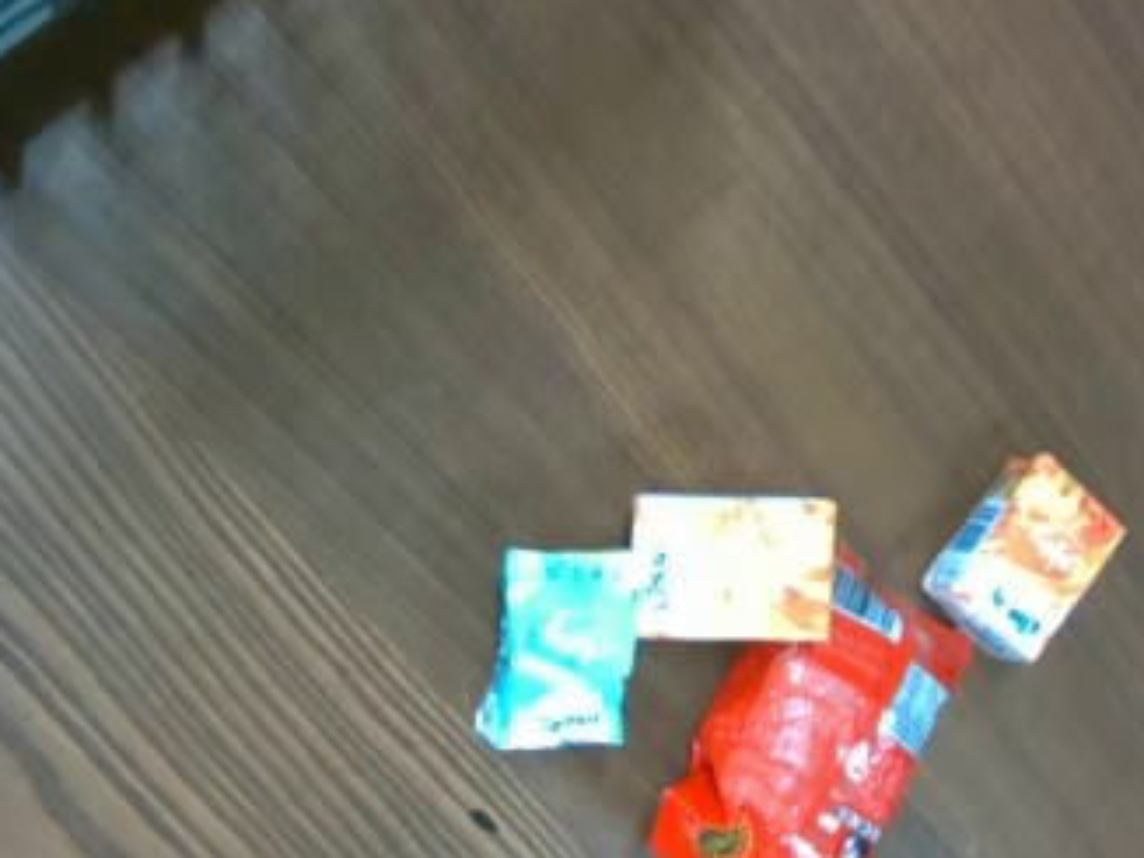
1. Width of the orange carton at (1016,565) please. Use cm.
5.7
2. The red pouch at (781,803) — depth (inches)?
17.0
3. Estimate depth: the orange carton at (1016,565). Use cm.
46.6
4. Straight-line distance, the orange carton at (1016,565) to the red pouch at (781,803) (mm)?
143
